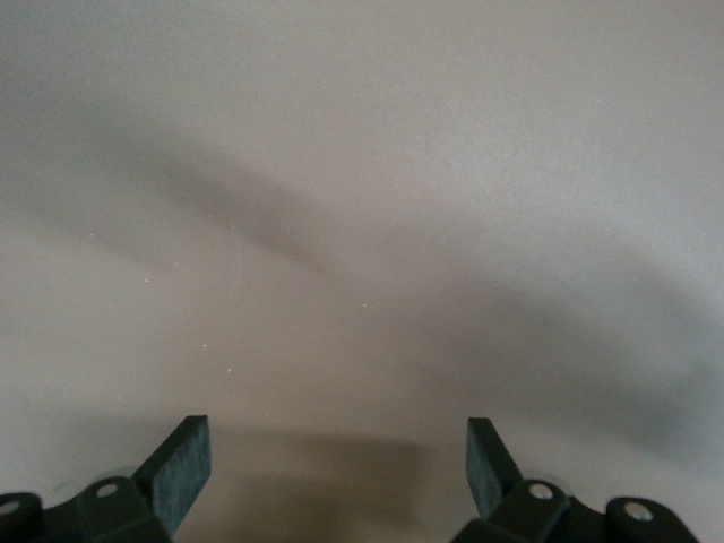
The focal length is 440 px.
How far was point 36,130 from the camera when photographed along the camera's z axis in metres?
0.25

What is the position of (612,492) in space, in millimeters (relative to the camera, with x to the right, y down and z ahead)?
(227, 199, 399)

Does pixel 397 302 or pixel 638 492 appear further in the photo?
pixel 638 492

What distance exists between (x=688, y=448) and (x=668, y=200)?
0.778 ft

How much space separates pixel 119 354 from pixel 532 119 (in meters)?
0.32

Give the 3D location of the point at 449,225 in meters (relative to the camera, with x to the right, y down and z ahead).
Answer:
(0.056, -0.033, 0.290)

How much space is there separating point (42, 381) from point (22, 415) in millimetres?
36

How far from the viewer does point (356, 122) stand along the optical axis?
10.28 inches

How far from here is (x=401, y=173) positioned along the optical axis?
0.28 metres

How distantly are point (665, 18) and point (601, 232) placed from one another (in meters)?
0.13

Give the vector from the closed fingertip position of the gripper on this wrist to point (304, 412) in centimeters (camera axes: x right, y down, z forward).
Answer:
(-3.6, 4.3, 17.3)

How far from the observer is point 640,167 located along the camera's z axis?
0.28m

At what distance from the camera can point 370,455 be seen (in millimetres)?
360

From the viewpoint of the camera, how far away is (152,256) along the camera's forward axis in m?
0.28

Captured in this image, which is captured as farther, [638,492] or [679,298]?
[638,492]

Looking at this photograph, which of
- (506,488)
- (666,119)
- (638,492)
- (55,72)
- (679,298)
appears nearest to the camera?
(506,488)

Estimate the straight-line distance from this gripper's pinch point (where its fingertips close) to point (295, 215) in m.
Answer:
0.16

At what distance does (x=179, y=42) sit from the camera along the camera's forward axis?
0.24 m

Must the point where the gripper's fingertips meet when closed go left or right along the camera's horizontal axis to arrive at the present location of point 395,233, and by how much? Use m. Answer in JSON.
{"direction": "right", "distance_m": 0.030}

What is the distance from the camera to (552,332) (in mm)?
328

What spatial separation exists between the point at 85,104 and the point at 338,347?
0.710 ft

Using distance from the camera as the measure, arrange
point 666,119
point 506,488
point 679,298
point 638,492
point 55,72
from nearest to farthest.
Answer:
point 506,488 < point 55,72 < point 666,119 < point 679,298 < point 638,492

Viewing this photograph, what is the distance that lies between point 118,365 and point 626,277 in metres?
0.37

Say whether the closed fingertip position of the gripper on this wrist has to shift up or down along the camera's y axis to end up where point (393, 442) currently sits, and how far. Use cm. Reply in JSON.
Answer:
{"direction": "down", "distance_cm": 7.3}

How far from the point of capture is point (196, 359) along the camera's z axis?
0.31 m

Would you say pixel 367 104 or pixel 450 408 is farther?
pixel 450 408

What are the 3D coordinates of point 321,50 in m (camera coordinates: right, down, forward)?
(-0.025, -0.127, 0.245)
